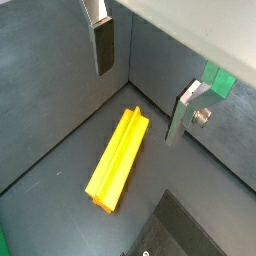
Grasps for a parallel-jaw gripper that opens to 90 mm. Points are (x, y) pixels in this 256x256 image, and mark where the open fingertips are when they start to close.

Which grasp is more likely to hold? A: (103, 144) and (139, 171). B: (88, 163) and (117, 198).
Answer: A

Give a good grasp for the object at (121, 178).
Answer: [[103, 147], [138, 168]]

